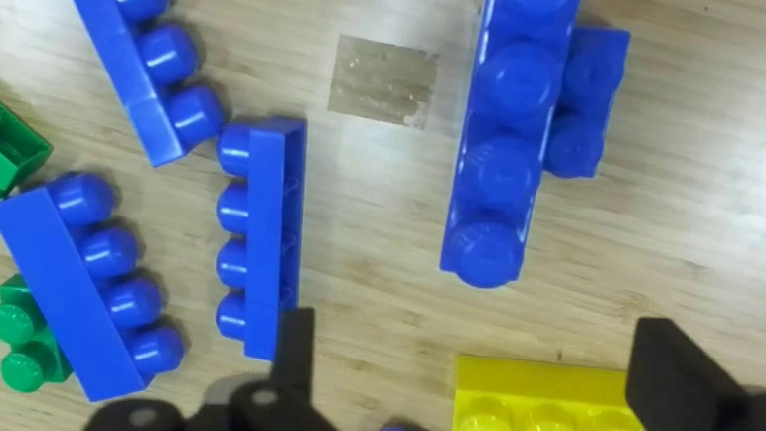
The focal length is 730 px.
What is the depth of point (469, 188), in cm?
26.1
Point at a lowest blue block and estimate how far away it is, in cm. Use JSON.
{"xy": [587, 103], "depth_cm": 29.1}
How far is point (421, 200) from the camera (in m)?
0.383
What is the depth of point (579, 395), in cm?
37.5
